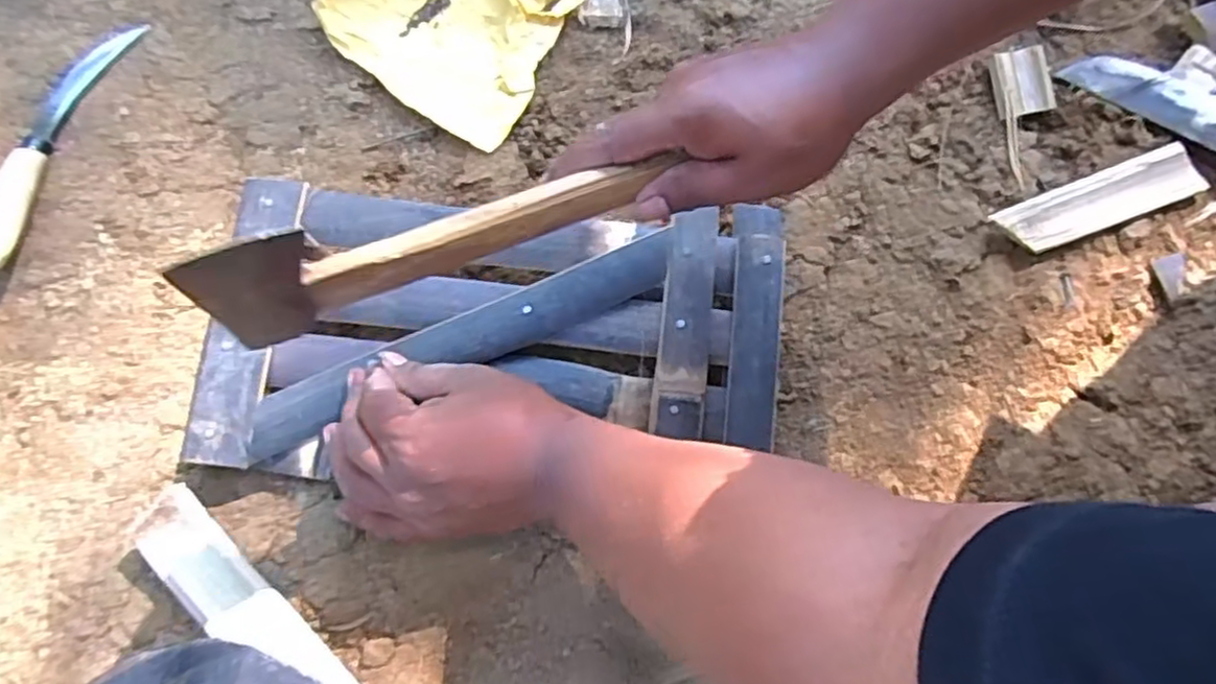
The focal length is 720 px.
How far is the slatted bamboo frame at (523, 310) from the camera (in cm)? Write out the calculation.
Opposite edges: (210, 325), (781, 356)
Physical size ≈ 35.2 cm
Size in the image = √((781 - 210)² + (356 - 325)²) = 572 px
Depth = focal length × physical size / size in the image = 720 × 35.2 / 572 = 44.3 cm
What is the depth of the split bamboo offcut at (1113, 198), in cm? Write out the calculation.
Opposite edges: (1010, 238), (1195, 166)
Physical size ≈ 13.4 cm
Size in the image = √((1195 - 1010)² + (238 - 166)²) = 199 px
Depth = focal length × physical size / size in the image = 720 × 13.4 / 199 = 48.5 cm
